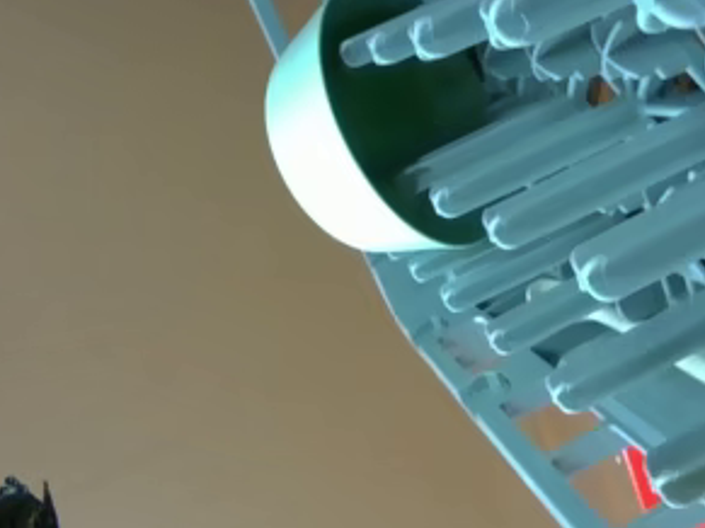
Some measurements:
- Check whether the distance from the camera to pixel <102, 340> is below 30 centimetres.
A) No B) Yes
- A)
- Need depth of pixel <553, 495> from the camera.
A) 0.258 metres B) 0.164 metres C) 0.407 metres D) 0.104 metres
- A)
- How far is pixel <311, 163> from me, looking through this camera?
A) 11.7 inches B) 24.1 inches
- A)
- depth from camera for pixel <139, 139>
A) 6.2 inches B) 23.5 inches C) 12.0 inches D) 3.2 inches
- B)
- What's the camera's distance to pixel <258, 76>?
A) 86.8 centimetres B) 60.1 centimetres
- B)
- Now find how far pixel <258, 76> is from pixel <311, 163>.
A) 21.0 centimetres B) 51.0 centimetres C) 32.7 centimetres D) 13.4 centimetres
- C)
